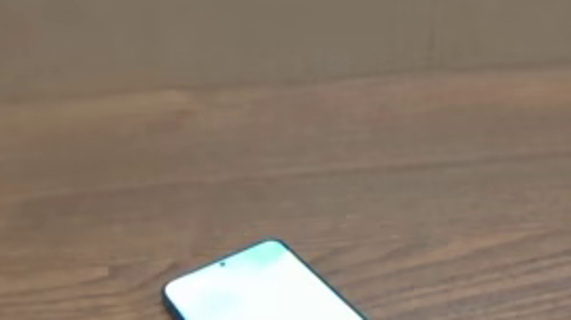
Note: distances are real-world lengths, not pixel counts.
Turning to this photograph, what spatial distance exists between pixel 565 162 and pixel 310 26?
24.8 cm

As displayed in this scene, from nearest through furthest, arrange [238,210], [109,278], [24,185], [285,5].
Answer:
1. [109,278]
2. [238,210]
3. [24,185]
4. [285,5]

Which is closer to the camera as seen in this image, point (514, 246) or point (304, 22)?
point (514, 246)

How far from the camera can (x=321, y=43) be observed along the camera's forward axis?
2.016 feet

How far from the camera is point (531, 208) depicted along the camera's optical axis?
429mm

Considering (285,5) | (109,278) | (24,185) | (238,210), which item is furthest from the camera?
(285,5)

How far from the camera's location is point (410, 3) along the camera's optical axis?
0.602 m

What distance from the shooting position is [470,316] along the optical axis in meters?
0.349

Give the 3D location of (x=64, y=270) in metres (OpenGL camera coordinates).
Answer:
(-0.128, -0.064, -0.406)

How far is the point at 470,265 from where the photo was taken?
38.3cm

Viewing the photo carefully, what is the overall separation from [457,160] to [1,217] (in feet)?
1.025

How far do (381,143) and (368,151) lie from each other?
0.015m

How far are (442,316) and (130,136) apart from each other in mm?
300

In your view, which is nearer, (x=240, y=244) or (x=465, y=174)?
(x=240, y=244)

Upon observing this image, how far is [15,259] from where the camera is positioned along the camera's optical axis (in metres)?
0.418

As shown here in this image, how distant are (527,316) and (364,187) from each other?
0.149 meters

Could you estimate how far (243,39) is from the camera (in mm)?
609

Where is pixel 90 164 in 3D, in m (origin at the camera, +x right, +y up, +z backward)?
(-0.143, -0.003, -0.515)

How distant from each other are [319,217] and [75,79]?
298 mm

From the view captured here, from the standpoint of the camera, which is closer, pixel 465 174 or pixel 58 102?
pixel 465 174

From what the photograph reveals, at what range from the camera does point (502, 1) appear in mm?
605

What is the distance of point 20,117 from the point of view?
59.4 centimetres

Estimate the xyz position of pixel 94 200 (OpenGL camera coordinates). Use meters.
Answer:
(-0.128, -0.027, -0.469)
